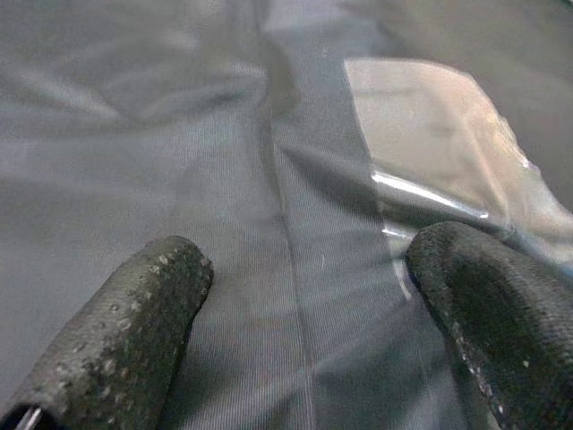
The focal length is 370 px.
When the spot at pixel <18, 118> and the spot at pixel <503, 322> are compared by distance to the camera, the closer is the spot at pixel <503, 322>.
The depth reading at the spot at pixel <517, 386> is 6.6 cm.
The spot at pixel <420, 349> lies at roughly 9.2 cm from the camera.
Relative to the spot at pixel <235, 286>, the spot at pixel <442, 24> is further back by 10.3 cm.
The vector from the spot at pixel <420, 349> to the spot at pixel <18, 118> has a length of 14.8 cm.
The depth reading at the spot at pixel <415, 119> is 14.5 cm.
